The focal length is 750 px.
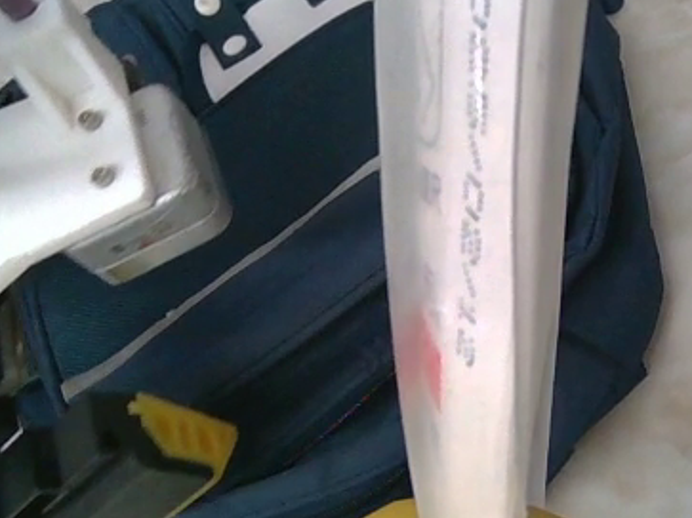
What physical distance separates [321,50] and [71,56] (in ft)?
0.677

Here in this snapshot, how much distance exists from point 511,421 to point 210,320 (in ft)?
0.894

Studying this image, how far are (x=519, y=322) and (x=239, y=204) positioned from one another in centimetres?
30.6

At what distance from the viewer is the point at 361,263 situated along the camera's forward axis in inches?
11.85

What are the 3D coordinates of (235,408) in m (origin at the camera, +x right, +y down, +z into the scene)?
(-0.042, 0.058, 0.299)

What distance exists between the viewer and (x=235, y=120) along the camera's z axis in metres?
0.394

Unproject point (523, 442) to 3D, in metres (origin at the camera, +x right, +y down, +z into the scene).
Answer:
(0.016, 0.016, 0.064)

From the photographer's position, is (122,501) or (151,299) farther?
(151,299)

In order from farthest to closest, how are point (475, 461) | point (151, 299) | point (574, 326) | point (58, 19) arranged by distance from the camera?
1. point (151, 299)
2. point (574, 326)
3. point (58, 19)
4. point (475, 461)

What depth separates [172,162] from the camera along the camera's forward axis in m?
0.203

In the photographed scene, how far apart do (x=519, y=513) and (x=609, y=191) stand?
0.779 ft

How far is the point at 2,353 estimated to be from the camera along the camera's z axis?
220 millimetres

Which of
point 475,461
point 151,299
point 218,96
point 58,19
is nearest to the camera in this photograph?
point 475,461

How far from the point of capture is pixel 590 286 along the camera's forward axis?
0.912 feet

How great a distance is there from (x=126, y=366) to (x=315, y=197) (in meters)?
0.108

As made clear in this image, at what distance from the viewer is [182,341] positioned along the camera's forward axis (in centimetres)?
32.8

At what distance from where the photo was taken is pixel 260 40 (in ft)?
1.379

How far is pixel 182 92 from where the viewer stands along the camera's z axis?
43.4cm

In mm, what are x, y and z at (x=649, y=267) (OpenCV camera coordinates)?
(121, 3, 286)

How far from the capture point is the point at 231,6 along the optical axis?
0.447m

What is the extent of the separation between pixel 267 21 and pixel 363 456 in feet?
0.851

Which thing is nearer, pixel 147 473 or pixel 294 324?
pixel 147 473

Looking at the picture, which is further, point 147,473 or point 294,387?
point 294,387
